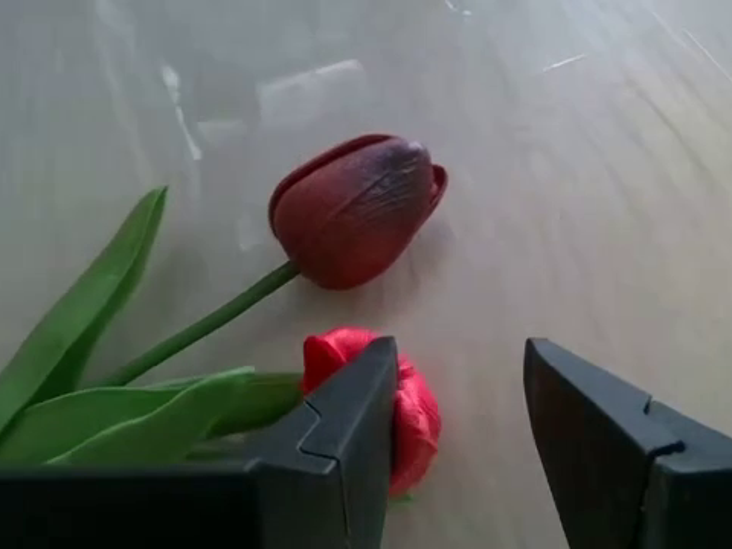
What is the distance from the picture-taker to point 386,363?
0.290ft

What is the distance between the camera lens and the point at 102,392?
0.369 feet

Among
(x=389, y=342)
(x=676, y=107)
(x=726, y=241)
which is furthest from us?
(x=676, y=107)

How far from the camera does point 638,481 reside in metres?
0.059

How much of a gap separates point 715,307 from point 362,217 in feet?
0.348

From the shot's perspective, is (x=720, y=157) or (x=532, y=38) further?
(x=532, y=38)

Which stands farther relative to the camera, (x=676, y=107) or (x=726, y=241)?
(x=676, y=107)

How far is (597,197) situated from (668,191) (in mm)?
24

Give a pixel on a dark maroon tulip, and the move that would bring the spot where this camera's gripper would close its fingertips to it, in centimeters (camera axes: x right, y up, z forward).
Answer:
(357, 206), offset (-2.5, 3.4, 0.5)

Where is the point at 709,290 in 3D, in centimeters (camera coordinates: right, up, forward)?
(10.1, -0.5, 13.4)

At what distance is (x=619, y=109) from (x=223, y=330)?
0.480 ft

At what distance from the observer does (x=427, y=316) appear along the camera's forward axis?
0.445 ft

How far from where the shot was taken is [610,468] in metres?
0.065

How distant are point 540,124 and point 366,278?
86 millimetres

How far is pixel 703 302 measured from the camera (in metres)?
0.133

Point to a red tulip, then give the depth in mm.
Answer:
[414, 417], 92 mm

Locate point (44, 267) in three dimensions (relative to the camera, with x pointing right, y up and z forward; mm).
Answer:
(-88, 2, 147)

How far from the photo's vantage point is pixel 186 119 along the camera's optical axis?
0.166 meters

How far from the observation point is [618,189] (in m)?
0.149
